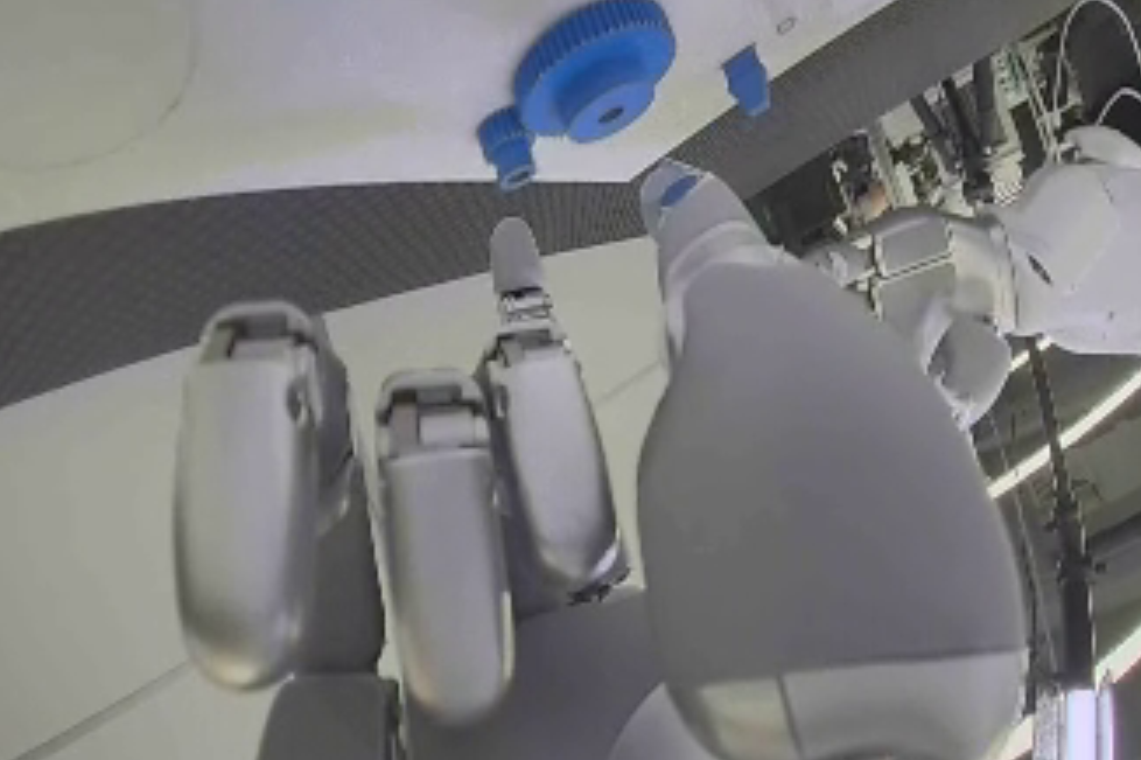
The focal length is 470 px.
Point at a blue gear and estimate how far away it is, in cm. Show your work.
Location: (589, 75)
Endpoints: (520, 110), (670, 34)
Span in pixels = sqrt((670 - 520)^2 + (110 - 34)^2) = 168 px
Actual span: about 5.4 cm
Distance from the camera = focal length * actual span / span in pixels = 470 * 5.4 / 168 = 15.1 cm
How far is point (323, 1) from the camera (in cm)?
8.1
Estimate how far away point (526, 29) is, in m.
0.131
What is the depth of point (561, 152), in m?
0.226
